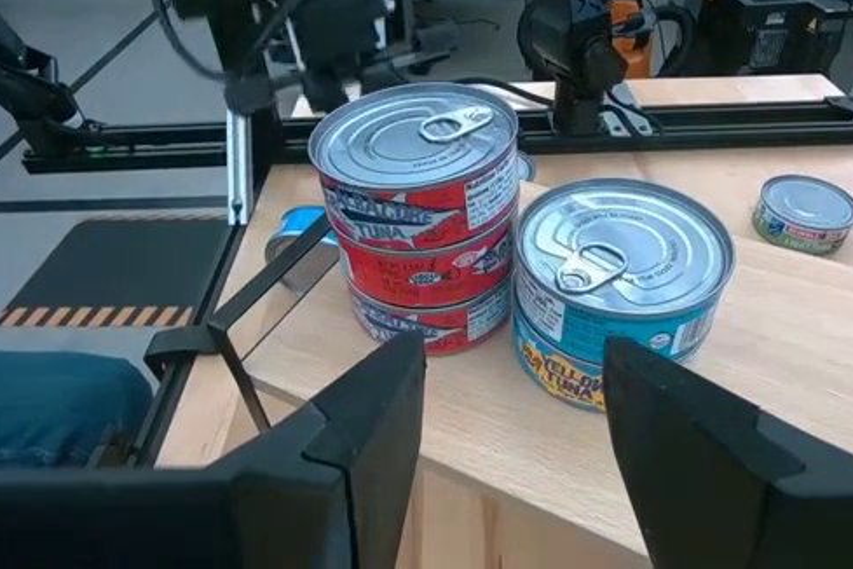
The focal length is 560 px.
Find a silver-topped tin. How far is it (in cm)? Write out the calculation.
Position in the image: (625, 253)
Edges: (518, 270), (731, 270)
Span in pixels = 731 - 518 = 213 px
True span: about 8.0 cm
Distance = focal length * true span / span in pixels = 560 * 8.0 / 213 = 21.0 cm
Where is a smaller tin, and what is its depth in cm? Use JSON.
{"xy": [806, 212], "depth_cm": 51.6}
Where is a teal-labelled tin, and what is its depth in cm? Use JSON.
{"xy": [571, 377], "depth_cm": 22.9}
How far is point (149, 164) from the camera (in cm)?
65.2
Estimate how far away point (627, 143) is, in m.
0.65
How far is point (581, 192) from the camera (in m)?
0.25
